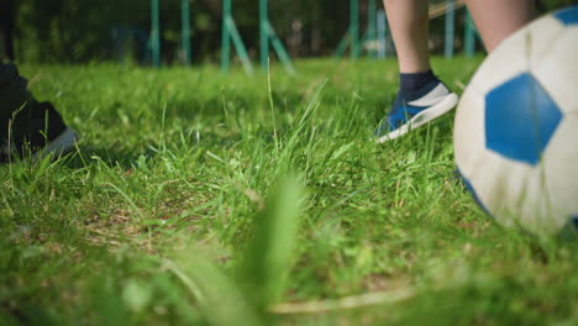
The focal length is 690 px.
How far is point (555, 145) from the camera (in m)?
0.920
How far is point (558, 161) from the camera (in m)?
0.915
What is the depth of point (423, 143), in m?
1.429
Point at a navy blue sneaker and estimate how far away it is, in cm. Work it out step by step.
Location: (415, 110)
Edge pixels: (374, 135), (448, 90)
Size in pixels = √((448 − 374)² + (135 − 90)²) = 87 px
Actual size ≈ 18.2 cm
Depth = focal length × actual size ÷ size in pixels = 690 × 18.2 ÷ 87 = 144.3 cm
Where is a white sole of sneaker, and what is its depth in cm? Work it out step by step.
Location: (423, 117)
Edge pixels: (377, 142), (457, 98)
Size in pixels = √((457 − 377)² + (142 − 98)²) = 91 px
Actual size ≈ 18.8 cm
Depth = focal length × actual size ÷ size in pixels = 690 × 18.8 ÷ 91 = 142.5 cm
